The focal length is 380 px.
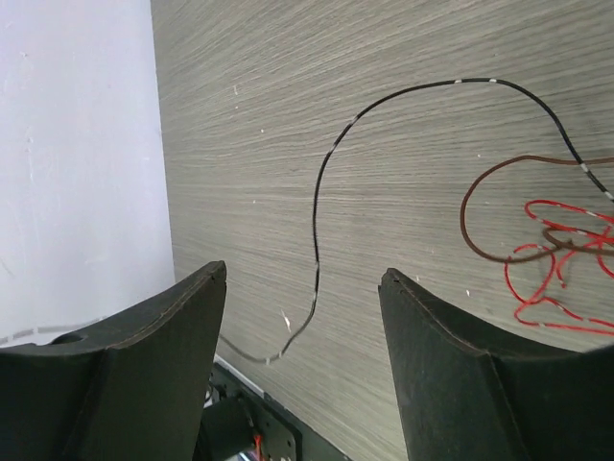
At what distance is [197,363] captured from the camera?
4.48 inches

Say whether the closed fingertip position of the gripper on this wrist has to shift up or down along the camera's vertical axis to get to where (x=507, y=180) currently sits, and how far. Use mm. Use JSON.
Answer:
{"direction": "up", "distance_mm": 44}

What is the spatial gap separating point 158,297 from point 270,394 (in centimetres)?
34.8

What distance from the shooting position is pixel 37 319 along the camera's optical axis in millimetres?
558

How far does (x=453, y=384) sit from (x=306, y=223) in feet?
0.834

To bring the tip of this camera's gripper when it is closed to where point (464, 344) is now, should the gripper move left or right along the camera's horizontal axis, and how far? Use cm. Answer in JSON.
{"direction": "right", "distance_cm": 3.4}

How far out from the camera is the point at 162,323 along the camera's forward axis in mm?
88

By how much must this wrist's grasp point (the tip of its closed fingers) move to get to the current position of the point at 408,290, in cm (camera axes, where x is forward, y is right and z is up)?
(-3.5, 3.3, 0.0)

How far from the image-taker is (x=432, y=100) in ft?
0.720

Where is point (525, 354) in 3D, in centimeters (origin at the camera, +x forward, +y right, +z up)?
(6.4, 3.7, -2.2)

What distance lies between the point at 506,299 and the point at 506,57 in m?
0.124

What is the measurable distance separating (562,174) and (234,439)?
399 millimetres

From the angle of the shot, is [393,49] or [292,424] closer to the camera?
[393,49]

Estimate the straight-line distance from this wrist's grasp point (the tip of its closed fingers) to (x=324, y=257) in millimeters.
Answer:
164

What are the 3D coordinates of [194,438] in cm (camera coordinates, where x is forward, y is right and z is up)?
(11.3, -3.5, -6.3)

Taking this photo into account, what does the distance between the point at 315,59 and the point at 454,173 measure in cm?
14.9

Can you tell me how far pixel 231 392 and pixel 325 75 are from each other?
1.271 ft

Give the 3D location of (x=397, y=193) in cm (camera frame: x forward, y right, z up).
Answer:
(24.7, 5.9, 2.4)

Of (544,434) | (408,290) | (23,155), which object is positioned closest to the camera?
(544,434)

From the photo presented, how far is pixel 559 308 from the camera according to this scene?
0.180 metres

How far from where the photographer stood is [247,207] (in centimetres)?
40.1

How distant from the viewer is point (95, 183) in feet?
1.930

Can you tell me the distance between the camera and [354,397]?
30.5cm

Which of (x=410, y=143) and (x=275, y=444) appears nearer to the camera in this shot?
(x=410, y=143)

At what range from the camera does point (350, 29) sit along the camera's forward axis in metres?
0.260

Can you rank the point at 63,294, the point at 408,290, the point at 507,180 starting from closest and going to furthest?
the point at 408,290 → the point at 507,180 → the point at 63,294

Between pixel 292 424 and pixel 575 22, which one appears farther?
pixel 292 424
